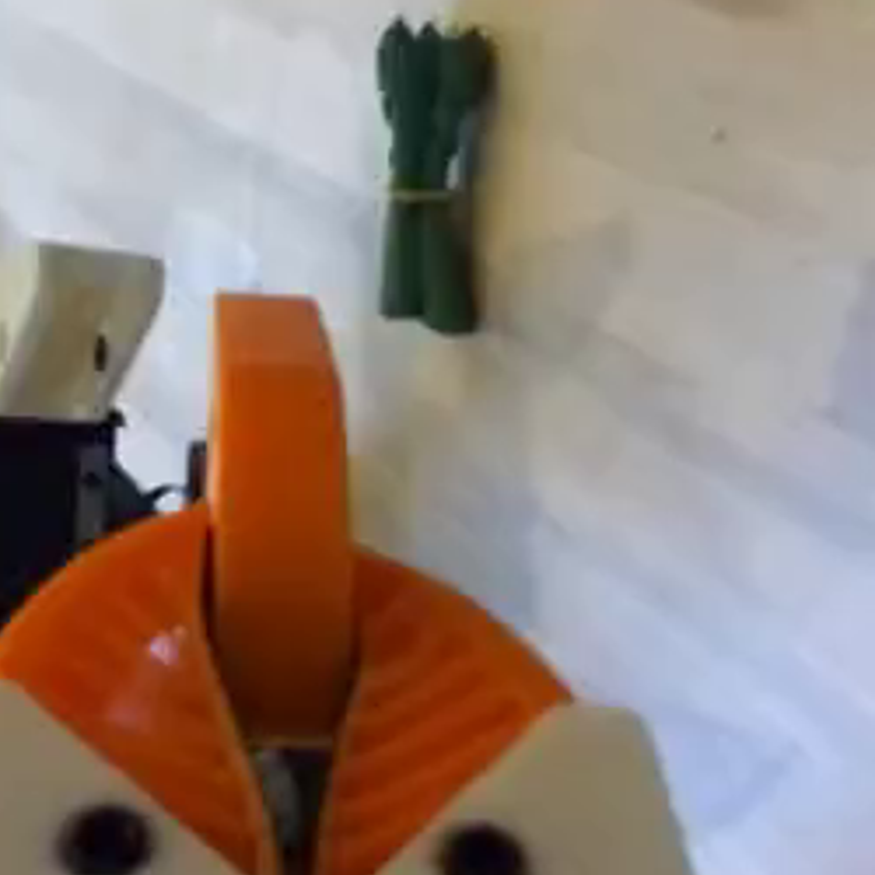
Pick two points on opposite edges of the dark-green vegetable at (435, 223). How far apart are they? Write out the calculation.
Physical size ~ 9.5 cm
Edge pixels: (435, 26), (435, 330)
Apparent size = 330 - 26 = 304 px
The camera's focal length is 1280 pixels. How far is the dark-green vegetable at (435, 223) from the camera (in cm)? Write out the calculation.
Depth = focal length * physical size / apparent size = 1280 * 9.5 / 304 = 40.0 cm
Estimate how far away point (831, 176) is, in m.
0.298
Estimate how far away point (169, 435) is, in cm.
67.0
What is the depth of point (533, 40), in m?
0.382
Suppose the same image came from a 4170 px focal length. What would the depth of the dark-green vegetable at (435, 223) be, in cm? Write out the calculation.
Depth = focal length * physical size / apparent size = 4170 * 9.5 / 304 = 130.3 cm
